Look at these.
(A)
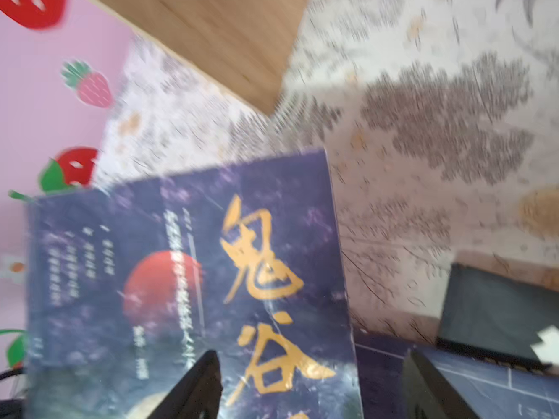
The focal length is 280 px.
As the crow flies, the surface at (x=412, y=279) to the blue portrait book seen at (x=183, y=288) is 15.6 cm.
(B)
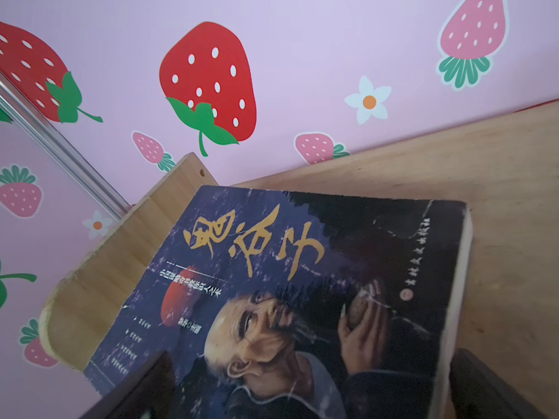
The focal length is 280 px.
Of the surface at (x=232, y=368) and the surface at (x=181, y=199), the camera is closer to the surface at (x=232, y=368).
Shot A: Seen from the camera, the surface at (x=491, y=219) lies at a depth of 17.2 cm.
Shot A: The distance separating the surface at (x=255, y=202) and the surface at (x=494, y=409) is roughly 16.6 cm.
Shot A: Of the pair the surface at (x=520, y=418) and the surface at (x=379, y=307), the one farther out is the surface at (x=379, y=307).
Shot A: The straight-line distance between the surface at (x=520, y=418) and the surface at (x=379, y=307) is 9.5 cm.
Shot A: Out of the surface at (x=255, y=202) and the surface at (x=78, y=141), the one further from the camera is the surface at (x=78, y=141).
